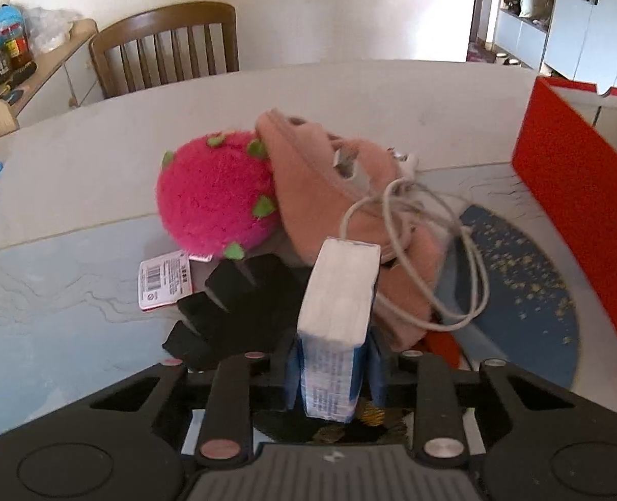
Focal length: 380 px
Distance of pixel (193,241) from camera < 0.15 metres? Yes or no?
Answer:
no
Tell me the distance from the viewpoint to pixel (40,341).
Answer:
0.25 metres
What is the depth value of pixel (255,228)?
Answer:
0.25 metres
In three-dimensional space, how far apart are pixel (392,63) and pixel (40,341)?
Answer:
0.58 metres
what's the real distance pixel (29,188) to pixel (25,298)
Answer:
0.19 metres
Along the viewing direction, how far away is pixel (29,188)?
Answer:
0.39 metres
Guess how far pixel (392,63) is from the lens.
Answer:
0.53 metres
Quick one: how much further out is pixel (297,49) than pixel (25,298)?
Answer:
0.84 metres
